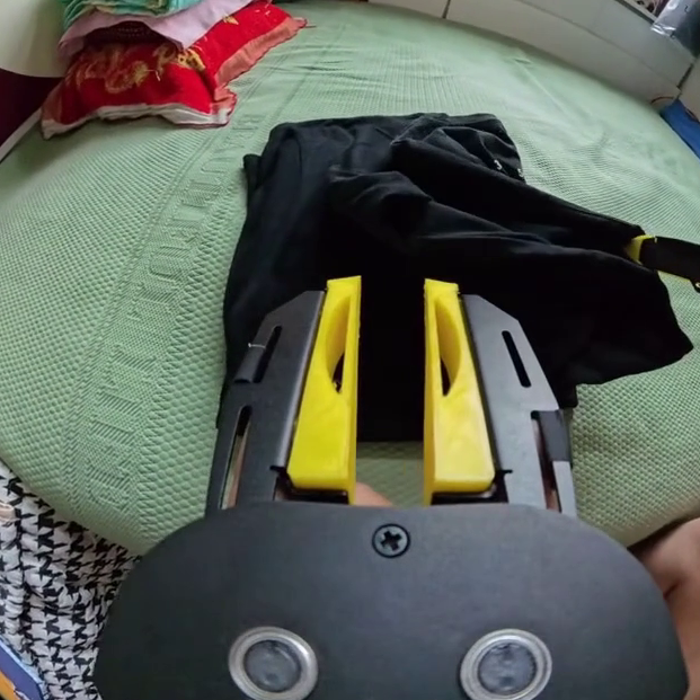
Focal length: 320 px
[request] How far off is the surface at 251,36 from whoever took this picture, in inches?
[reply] 18.4 in
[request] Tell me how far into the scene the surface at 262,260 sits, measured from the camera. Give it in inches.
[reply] 9.6 in
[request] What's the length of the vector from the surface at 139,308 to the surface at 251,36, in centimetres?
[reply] 67.0 cm
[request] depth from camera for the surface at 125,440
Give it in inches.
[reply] 9.2 in
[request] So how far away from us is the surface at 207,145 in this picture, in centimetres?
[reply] 37.1 cm
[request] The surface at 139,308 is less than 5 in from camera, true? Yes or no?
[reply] no
